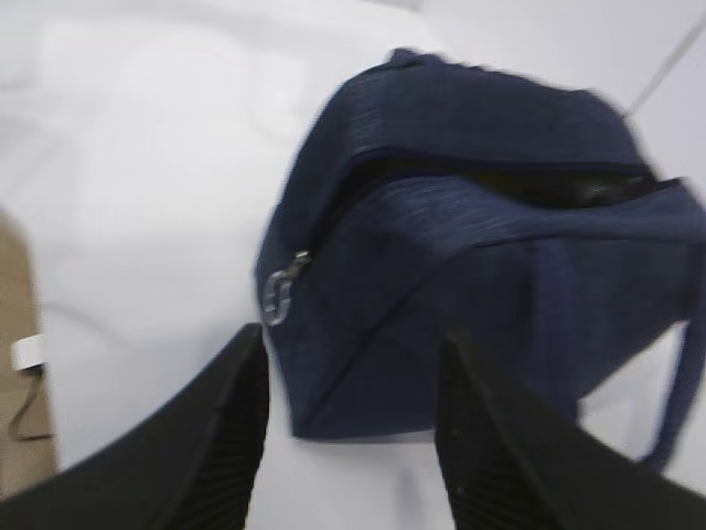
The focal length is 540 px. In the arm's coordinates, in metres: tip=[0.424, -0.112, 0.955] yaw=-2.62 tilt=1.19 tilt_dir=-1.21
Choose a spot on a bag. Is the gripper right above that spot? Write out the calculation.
Bag: at (464, 265)
Spot straight below the gripper: below the image
Gap right in the image ~ 0.066 m
Gap up in the image ~ 0.074 m
Image right, in the arm's axes = (cos(yaw), sin(yaw)) = (cos(-2.62), sin(-2.62)) = (-0.867, -0.498)
Image up, in the arm's axes = (-sin(yaw), cos(yaw)) = (0.498, -0.867)
Move = gap right * image right + gap up * image up = 0.066 * (-0.867, -0.498) + 0.074 * (0.498, -0.867) = (-0.020, -0.097) m
Target = tip + move = (0.424, -0.112) + (-0.020, -0.097) = (0.404, -0.209) m
Distance to move = sqrt((-0.020)**2 + (-0.097)**2) = 0.099 m
Lined up (within 0.02 m)? 0.099 >= 0.02, so no
